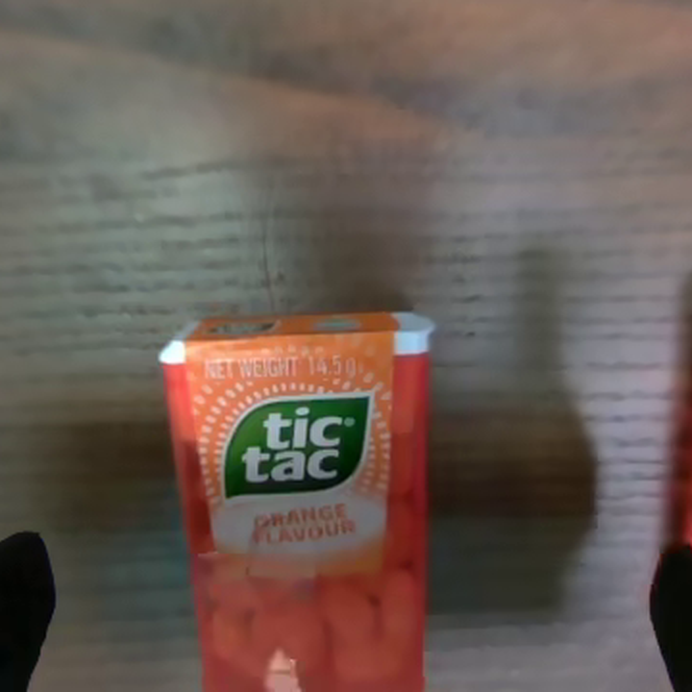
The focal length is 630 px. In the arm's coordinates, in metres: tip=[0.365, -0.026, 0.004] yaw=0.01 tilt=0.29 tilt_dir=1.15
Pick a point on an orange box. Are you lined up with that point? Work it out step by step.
Orange box: at (300, 479)
Where the gripper would land: (339, 578)
Error right in the picture ≈ -0.006 m
Error up in the picture ≈ 0.018 m
Picture right, in the arm's axes = (cos(yaw), sin(yaw)) = (cos(0.01), sin(0.01)) = (1.000, 0.010)
Picture up, in the arm's axes = (-sin(yaw), cos(yaw)) = (-0.010, 1.000)
Move = error right × picture right + error up × picture up = -0.006 × (1.000, 0.010) + 0.018 × (-0.010, 1.000) = (-0.006, 0.018) m
Goal = tip + move = (0.365, -0.026) + (-0.006, 0.018) = (0.359, -0.008) m
Length of the move = √((-0.006)² + 0.018²) = 0.019 m
Lined up (within 0.02 m)? 0.019 < 0.02, so yes
